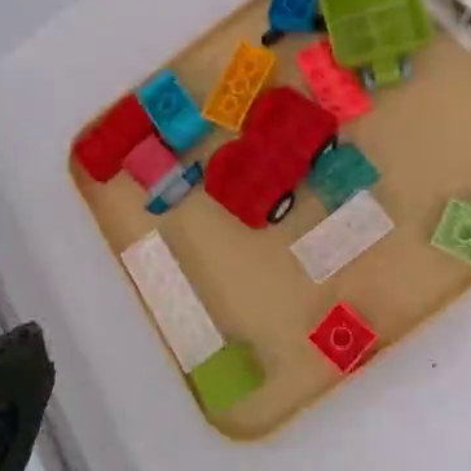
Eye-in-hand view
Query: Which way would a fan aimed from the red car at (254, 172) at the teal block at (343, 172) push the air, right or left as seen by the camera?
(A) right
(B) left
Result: A
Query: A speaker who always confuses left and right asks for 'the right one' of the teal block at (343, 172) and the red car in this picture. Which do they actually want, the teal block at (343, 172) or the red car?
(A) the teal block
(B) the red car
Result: B
